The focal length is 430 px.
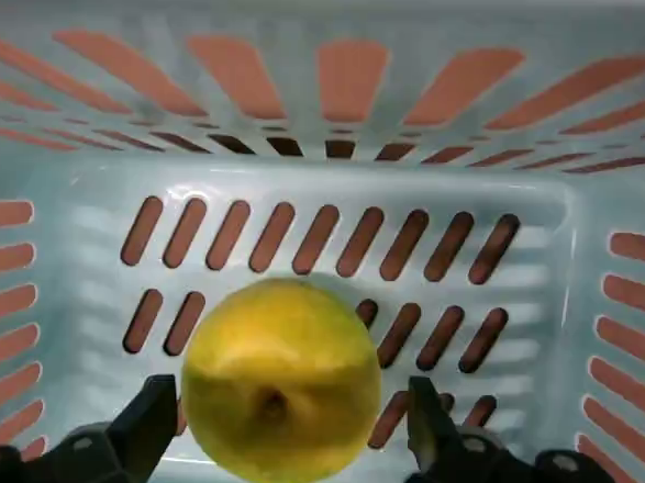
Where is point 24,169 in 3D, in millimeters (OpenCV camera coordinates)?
(-125, -30, 176)

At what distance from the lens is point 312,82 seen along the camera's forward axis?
80 mm

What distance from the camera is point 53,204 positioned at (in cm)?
19.8

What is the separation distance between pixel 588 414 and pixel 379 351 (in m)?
0.098

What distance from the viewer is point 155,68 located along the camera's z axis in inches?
3.00

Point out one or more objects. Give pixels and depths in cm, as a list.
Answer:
- green apple (280, 381): 14.7 cm

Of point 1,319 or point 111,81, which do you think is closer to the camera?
point 111,81

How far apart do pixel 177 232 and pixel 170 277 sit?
2.3 cm

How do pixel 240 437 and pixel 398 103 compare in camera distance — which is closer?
pixel 398 103

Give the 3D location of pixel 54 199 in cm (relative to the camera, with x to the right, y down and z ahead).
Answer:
(-12.6, -2.0, 19.8)

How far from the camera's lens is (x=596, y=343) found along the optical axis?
0.190m

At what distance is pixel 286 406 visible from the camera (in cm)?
15.2

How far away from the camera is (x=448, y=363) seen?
217mm

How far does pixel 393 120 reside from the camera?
0.105 m

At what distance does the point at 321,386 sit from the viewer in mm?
147

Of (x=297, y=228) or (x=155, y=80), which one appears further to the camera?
(x=297, y=228)

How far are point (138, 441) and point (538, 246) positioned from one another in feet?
0.620

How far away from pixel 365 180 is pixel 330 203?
20 millimetres
